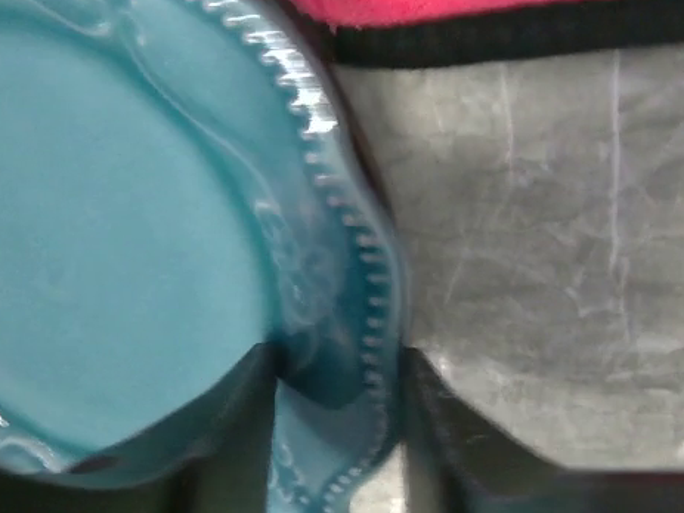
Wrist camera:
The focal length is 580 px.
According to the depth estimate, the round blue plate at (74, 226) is 0.16 metres from the camera.
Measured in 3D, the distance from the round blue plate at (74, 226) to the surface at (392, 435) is 0.10 metres.
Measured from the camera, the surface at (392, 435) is 0.13 metres away.
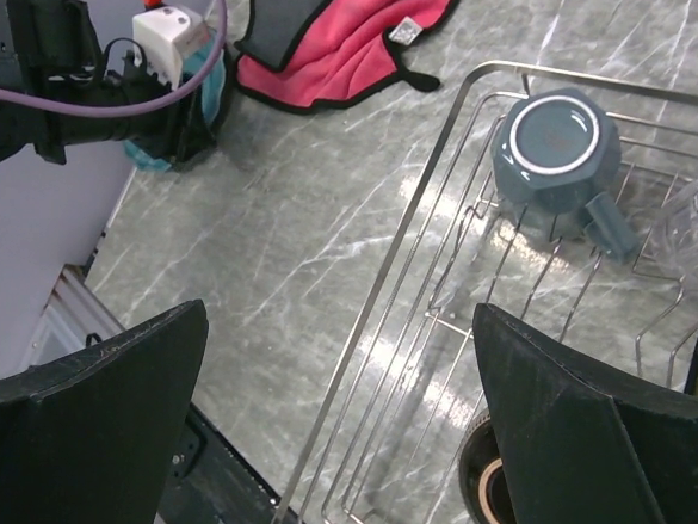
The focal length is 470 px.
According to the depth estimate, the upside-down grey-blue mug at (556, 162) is 0.26 metres from the camera.
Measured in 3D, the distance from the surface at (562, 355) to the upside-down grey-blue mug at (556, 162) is 0.19 metres.
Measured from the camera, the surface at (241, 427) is 0.52 metres away.
